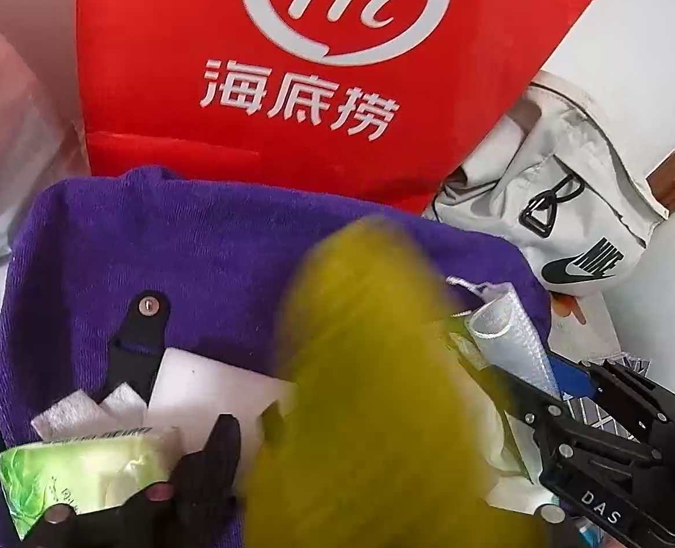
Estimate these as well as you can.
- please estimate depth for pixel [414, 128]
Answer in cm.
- 18 cm
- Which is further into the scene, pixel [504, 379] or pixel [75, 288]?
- pixel [504, 379]
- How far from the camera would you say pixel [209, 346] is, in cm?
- 16 cm
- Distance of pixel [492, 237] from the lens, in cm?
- 26 cm
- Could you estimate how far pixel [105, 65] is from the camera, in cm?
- 12 cm
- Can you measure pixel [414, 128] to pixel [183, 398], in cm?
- 17 cm
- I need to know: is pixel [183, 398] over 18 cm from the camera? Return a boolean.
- false
